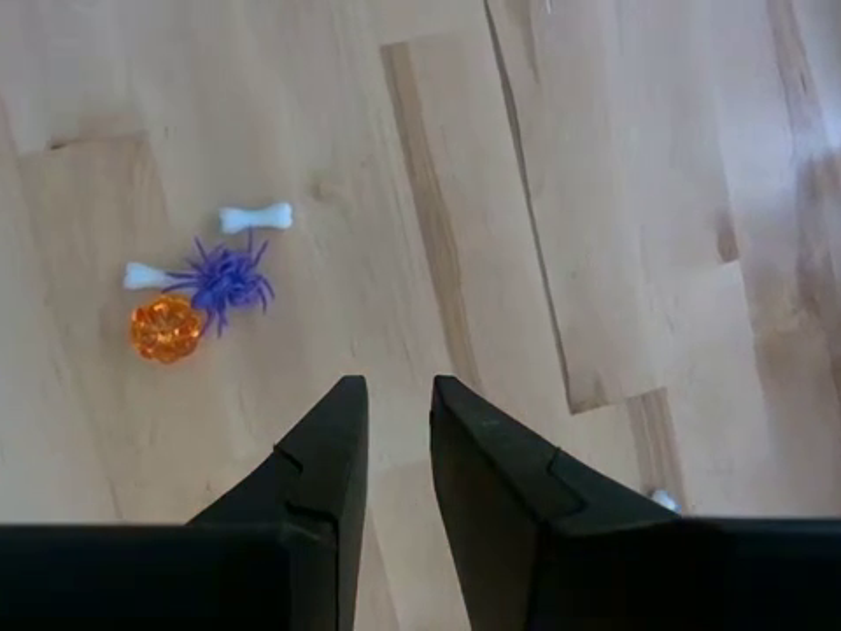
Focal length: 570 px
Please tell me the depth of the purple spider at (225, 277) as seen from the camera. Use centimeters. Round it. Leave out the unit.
20
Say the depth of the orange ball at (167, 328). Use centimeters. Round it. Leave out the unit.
19
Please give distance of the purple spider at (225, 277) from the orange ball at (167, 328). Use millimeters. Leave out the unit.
26
